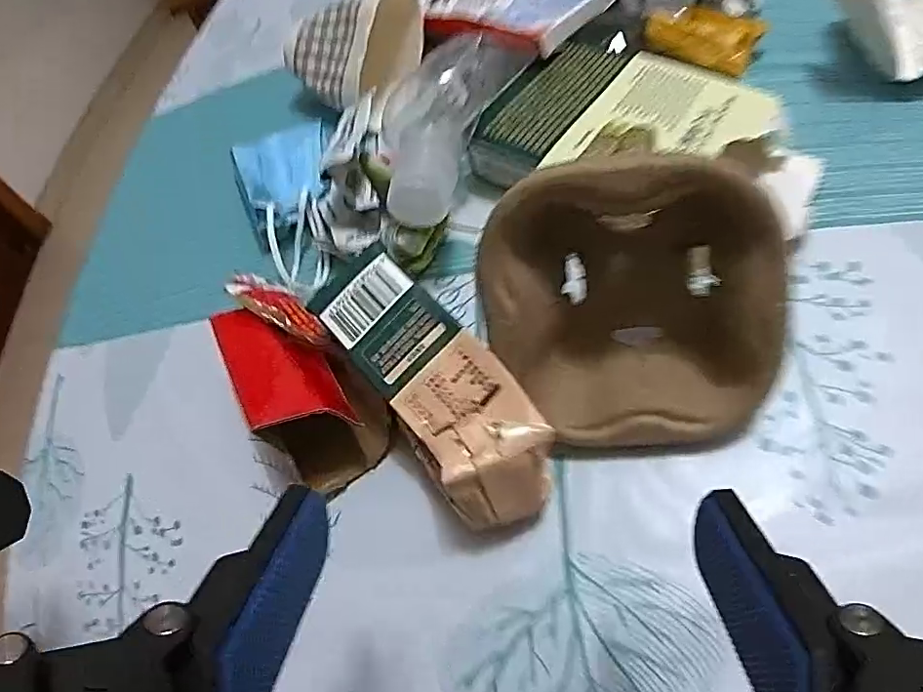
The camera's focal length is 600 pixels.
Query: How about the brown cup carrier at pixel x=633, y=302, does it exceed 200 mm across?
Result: no
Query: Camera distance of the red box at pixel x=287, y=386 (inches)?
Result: ~8.6 in
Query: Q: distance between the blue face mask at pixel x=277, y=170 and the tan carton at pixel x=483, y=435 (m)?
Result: ~0.219 m
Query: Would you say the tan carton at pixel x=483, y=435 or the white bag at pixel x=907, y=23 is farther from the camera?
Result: the white bag
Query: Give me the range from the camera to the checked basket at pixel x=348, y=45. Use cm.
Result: ~30.3 cm
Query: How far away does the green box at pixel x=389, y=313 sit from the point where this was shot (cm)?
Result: ~21.6 cm
